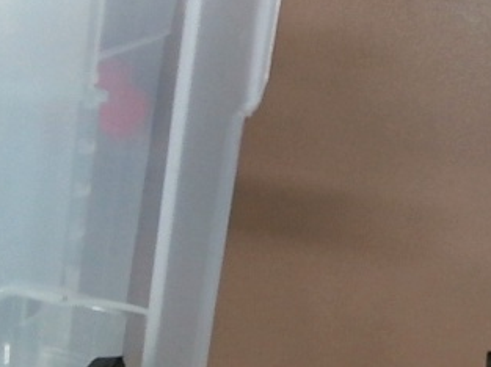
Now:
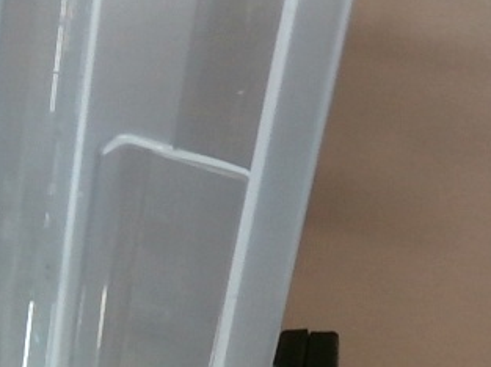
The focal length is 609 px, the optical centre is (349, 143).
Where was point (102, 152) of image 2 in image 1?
moved
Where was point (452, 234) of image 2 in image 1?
out of view
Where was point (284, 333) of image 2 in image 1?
on the gripper
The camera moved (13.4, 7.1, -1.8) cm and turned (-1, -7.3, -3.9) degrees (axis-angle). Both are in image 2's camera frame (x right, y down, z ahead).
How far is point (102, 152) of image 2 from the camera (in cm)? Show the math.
In image 1: it moved, so can't triangulate
Depth by eye ≈ 24.3 cm
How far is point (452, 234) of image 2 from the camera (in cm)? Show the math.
In image 1: out of view, so can't triangulate
Depth by eye ≈ 31.6 cm
